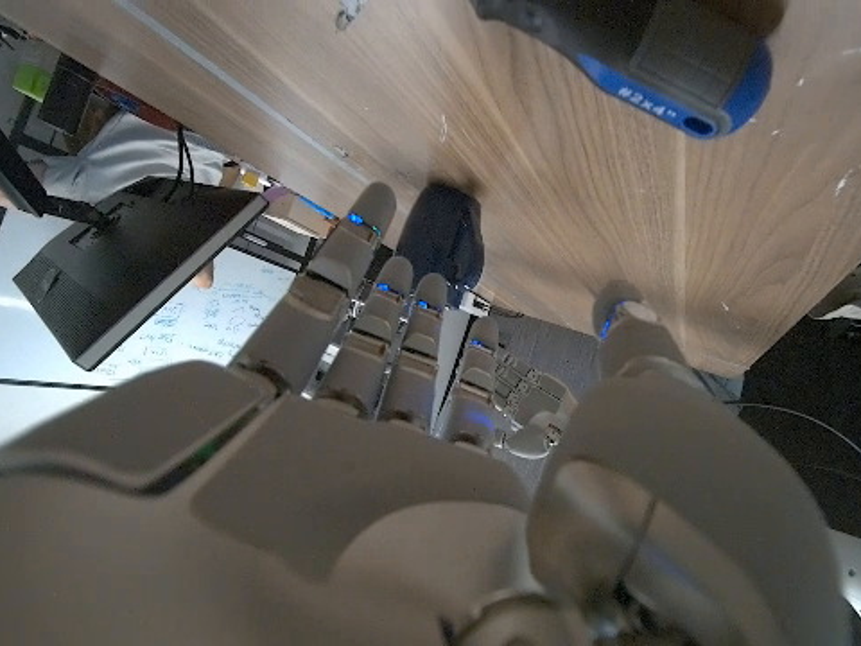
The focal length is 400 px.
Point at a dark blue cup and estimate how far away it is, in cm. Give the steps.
Position in the image: (445, 226)
Opposite edges: (408, 224), (484, 260)
Size in pixels = √((484 − 408)² + (260 − 224)²) = 84 px
Real size ≈ 8.4 cm
Distance from the camera = focal length × real size / size in pixels = 400 × 8.4 / 84 = 40.0 cm
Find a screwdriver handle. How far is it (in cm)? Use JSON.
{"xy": [664, 52], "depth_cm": 13.2}
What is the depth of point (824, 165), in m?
0.198
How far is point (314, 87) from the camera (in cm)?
29.9
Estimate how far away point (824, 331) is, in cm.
163.3
